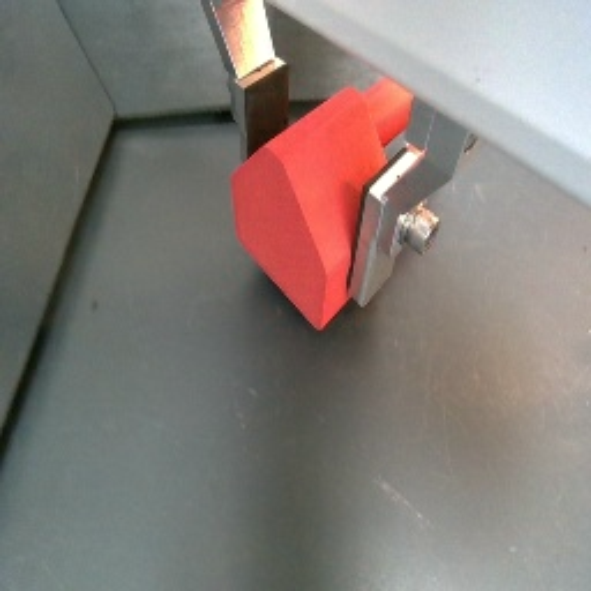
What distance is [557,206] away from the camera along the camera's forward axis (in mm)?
183

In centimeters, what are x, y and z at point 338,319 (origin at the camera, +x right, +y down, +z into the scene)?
(2.1, 0.7, 15.2)

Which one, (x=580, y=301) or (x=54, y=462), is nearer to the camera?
(x=54, y=462)

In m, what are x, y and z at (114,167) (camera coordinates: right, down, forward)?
(-0.102, -0.057, 0.210)

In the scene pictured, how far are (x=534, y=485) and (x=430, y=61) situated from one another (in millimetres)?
109

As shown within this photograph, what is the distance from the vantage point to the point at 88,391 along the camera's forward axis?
5.46 inches

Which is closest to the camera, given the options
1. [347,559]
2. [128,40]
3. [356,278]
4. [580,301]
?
[347,559]

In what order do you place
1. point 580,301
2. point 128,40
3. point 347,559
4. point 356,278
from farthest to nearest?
point 128,40
point 580,301
point 356,278
point 347,559

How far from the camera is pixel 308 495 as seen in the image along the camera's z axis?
0.118 meters

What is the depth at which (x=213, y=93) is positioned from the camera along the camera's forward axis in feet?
0.731

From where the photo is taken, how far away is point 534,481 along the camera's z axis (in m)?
0.118

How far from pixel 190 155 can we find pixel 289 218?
0.112 metres

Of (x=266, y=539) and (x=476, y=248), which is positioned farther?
(x=476, y=248)

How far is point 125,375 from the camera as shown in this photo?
14.2 cm

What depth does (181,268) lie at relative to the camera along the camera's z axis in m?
0.169

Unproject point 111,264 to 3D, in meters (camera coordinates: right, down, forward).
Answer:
(-0.084, -0.012, 0.172)

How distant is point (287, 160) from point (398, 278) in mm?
72

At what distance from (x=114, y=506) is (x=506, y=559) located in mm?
123

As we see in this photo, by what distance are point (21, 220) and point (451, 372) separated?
0.184 m

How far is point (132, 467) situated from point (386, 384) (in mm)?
94

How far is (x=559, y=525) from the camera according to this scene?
0.112 metres

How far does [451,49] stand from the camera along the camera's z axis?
0.062 metres

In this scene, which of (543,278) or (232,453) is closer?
(232,453)
